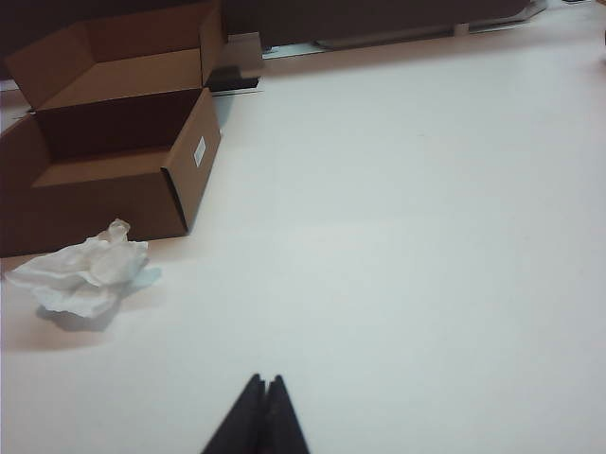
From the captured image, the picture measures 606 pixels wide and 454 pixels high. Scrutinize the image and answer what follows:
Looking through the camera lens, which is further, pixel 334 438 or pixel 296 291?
pixel 296 291

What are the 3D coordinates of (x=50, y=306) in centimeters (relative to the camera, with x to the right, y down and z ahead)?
(-16.3, 5.2, 27.4)

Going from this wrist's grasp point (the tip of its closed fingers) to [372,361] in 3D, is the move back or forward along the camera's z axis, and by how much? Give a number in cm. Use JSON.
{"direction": "forward", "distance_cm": 14.1}

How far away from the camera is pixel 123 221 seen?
0.33m

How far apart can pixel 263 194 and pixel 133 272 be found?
0.439 feet

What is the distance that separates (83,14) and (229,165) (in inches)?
18.18

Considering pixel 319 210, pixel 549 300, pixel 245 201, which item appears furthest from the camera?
pixel 245 201

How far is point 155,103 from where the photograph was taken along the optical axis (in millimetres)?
473

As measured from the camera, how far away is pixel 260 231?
34.6 centimetres

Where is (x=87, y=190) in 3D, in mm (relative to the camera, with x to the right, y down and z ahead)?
(-167, -26, 326)

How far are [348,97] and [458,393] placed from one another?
41.5 cm

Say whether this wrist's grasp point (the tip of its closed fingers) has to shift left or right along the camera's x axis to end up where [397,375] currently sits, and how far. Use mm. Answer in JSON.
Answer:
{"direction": "right", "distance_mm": 56}

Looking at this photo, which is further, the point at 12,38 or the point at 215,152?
the point at 12,38

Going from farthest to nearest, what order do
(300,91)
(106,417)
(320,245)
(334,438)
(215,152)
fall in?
1. (300,91)
2. (215,152)
3. (320,245)
4. (106,417)
5. (334,438)

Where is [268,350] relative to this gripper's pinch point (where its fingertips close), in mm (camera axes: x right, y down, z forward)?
(-15, 36, 157)

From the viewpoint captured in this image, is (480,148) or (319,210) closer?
(319,210)

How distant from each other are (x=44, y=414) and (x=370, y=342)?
18.5 centimetres

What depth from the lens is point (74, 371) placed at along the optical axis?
0.26m

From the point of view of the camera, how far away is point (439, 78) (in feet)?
1.84

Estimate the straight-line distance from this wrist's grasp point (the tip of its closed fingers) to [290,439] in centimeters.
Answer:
1.9

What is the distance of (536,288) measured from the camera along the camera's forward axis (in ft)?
0.87

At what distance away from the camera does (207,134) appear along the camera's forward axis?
1.452ft

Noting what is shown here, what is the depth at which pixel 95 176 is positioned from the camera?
459 mm

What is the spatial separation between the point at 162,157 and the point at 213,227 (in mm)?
162

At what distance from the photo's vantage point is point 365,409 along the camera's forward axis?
0.710 feet

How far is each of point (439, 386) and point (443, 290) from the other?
2.67 inches

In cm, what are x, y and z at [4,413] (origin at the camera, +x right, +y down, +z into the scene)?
(-17.1, 10.6, 24.1)
